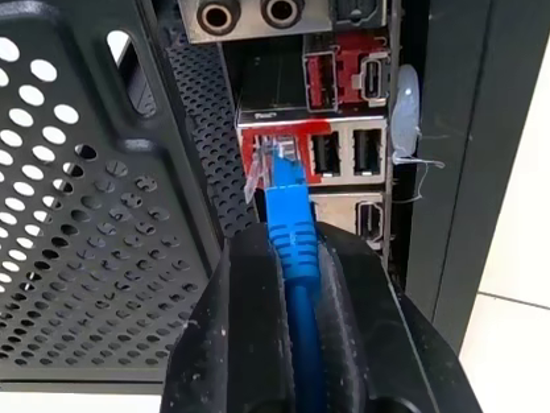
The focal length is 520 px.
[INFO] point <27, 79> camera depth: 10.2 centimeters
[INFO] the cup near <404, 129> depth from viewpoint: not visible
